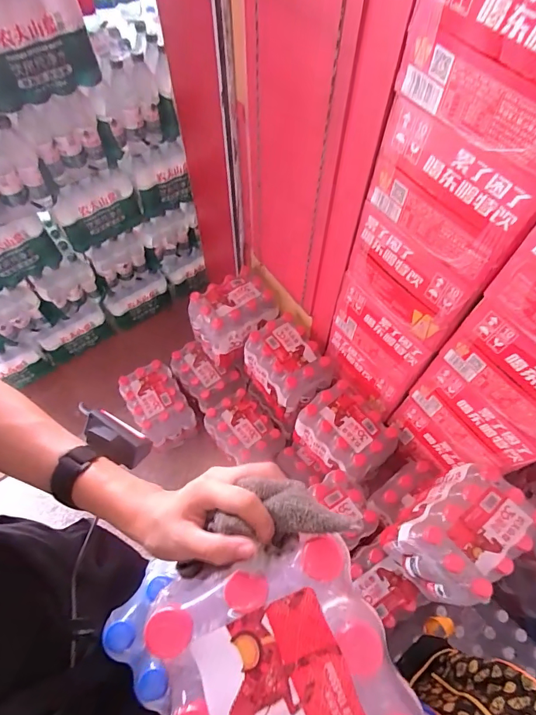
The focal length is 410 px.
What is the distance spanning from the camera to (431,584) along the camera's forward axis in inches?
32.56

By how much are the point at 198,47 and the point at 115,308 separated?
87.8 cm

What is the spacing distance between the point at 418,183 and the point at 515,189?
5.99 inches

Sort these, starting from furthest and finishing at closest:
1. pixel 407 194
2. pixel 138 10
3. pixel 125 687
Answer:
1. pixel 138 10
2. pixel 407 194
3. pixel 125 687

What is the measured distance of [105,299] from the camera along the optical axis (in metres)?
1.59

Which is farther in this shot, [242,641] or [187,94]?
[187,94]

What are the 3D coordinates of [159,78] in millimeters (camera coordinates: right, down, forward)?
(-281, -716, 1148)

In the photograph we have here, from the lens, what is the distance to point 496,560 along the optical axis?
71.4 cm

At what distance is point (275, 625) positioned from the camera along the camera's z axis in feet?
0.89

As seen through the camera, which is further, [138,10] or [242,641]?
[138,10]

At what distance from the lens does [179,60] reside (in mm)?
1233

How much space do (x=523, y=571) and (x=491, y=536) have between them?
49.3 cm

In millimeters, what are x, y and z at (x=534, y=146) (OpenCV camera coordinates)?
(308, -240, 492)

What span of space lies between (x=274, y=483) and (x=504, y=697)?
0.56 meters

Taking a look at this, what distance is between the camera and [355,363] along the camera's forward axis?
3.659 feet

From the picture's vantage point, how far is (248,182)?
1.13 metres

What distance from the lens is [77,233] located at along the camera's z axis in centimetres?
134.5

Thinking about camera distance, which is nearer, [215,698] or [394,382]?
[215,698]

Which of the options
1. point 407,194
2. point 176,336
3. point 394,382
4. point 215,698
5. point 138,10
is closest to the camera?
point 215,698

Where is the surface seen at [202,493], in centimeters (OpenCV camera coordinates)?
(-5.2, 11.0, 32.1)

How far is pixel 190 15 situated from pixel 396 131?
819 mm

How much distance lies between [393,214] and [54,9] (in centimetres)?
78.6

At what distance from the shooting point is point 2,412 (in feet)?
1.30
